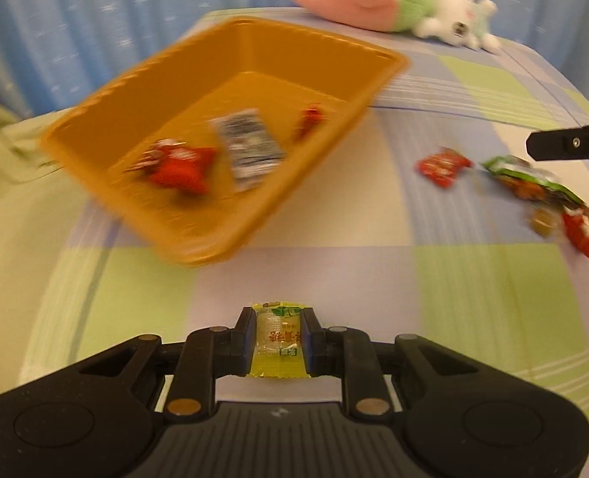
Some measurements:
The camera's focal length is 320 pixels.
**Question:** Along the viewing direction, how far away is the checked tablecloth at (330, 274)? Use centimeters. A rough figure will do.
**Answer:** 20 cm.

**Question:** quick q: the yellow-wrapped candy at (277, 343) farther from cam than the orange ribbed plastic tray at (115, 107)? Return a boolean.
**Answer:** False

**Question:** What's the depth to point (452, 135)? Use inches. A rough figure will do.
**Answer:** 11 in.

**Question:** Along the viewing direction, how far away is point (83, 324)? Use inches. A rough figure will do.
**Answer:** 7 in.

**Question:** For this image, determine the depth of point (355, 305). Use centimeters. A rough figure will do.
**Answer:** 19 cm.

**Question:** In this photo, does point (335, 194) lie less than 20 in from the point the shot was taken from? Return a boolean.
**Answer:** True

